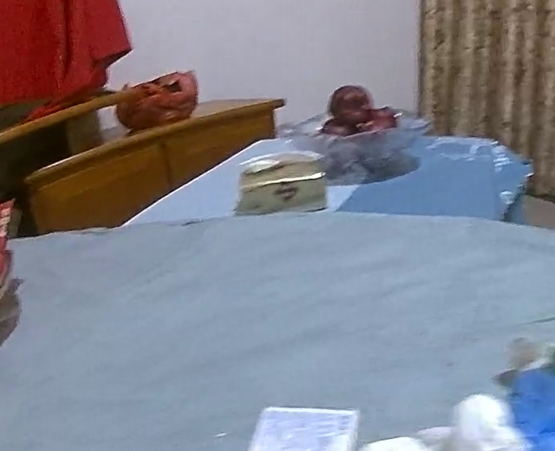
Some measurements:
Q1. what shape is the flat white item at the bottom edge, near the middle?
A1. rectangular

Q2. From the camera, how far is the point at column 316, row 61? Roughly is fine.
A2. Roughly 2.1 m

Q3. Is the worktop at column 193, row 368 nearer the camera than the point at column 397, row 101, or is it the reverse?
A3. The worktop at column 193, row 368

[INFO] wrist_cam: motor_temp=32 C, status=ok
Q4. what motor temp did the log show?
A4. 32 C

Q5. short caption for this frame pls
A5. Cloth-covered tables in a room

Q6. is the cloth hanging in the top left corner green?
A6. no, it's red

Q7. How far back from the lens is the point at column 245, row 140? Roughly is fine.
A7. Roughly 1.5 m

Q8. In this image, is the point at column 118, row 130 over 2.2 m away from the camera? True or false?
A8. False

